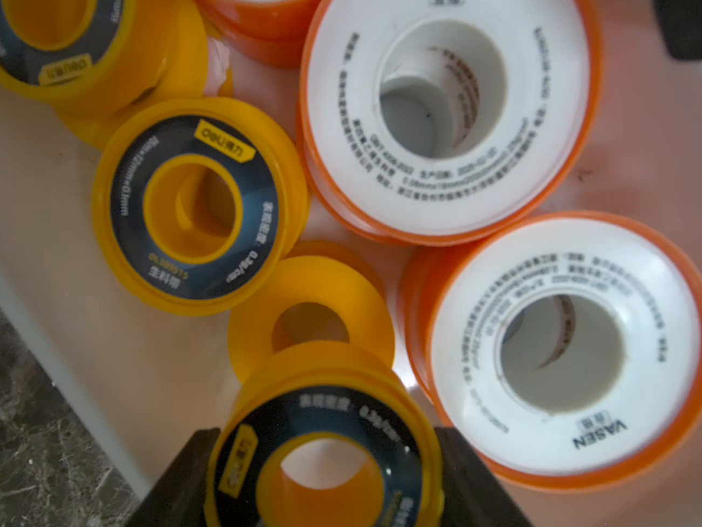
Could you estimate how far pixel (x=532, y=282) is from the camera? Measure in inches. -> approximately 3.9 in
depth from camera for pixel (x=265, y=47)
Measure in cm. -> approximately 11.2 cm
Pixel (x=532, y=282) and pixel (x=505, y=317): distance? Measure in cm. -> approximately 1.1 cm
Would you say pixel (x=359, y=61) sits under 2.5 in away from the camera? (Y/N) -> N
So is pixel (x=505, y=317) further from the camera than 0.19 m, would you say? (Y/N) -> N
